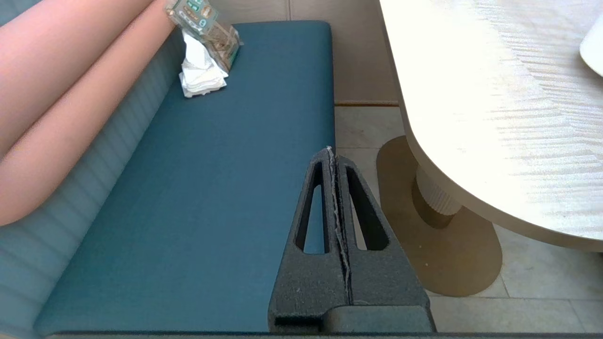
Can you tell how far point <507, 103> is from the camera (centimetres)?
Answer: 39.1 centimetres
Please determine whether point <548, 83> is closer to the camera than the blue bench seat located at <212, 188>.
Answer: Yes
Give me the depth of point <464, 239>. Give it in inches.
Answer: 43.2 inches
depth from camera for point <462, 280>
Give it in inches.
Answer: 39.8 inches
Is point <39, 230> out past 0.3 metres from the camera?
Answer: Yes
